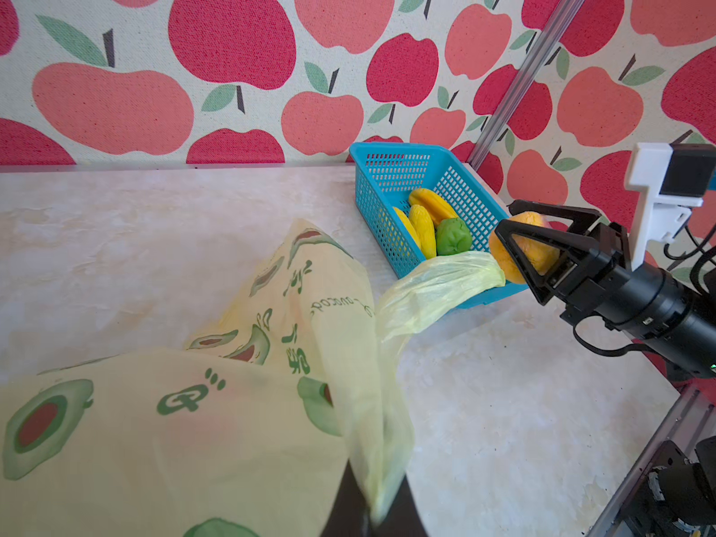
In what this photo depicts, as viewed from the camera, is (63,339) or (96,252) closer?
(63,339)

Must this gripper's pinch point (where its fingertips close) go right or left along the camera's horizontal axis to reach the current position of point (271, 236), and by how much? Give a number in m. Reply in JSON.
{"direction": "left", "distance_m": 0.145}

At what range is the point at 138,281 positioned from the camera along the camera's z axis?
39.4 cm

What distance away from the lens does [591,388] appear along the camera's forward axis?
1.648 ft

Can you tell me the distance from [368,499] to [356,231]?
51.4 centimetres

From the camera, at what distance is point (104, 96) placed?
1.484 feet

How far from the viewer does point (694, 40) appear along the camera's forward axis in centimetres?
50.3

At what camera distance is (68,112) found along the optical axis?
17.67 inches

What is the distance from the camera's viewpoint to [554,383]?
0.486m

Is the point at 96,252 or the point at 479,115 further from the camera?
the point at 479,115

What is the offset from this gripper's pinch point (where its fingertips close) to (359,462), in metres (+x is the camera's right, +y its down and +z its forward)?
(-0.005, -0.004, -0.021)

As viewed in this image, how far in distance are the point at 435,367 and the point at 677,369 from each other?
0.262 meters

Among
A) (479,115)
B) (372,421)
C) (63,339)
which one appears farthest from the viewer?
(479,115)

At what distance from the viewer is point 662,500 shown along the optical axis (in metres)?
0.393

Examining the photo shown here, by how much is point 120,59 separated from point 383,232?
439 millimetres

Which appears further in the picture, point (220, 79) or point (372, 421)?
point (220, 79)

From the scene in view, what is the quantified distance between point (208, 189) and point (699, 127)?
892mm

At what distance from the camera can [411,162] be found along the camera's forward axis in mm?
632

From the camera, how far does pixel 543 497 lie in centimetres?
37.3

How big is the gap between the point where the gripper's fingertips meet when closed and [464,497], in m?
0.345

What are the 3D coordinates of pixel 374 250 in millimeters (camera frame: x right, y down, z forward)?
(31, -30, 550)

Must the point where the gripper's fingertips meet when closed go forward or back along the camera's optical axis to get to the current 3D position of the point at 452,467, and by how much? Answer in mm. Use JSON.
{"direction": "forward", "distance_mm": 269}

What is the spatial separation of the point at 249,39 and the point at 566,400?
2.427 feet

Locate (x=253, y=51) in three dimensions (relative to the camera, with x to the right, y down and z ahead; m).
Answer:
(-0.167, -0.329, 0.493)

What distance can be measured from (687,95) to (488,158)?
0.442m

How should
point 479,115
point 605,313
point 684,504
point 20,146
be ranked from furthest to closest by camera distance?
point 479,115
point 20,146
point 684,504
point 605,313

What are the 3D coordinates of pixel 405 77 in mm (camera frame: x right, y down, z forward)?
(105, -389, 644)
